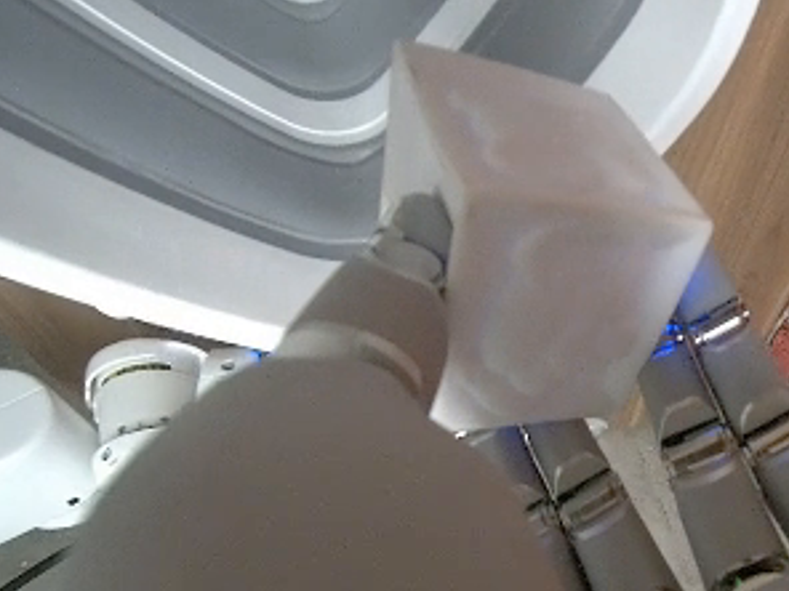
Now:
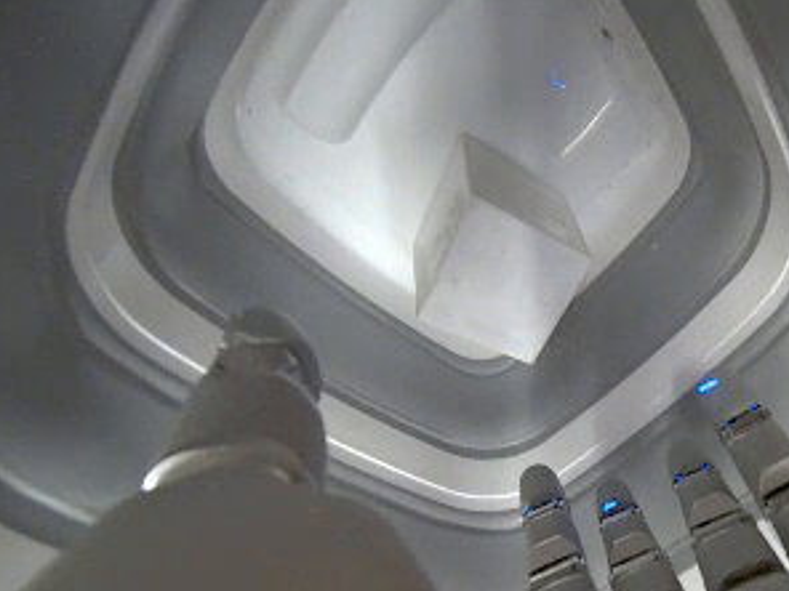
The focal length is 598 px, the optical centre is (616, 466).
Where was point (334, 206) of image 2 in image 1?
out of view
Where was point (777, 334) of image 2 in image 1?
out of view
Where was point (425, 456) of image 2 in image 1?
[257, 89]
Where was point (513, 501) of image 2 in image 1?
[351, 135]
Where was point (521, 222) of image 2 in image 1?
out of view
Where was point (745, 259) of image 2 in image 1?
out of view
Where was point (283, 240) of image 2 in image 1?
out of view
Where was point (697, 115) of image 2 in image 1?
out of view
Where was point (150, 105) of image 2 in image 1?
out of view
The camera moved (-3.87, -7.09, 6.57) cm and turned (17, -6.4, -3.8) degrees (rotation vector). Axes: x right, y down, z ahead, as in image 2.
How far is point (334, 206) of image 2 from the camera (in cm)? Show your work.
In image 1: out of view, so can't triangulate
Depth by eye ≈ 24.5 cm
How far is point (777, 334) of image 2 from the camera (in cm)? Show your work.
In image 1: out of view, so can't triangulate
Depth by eye ≈ 20.6 cm
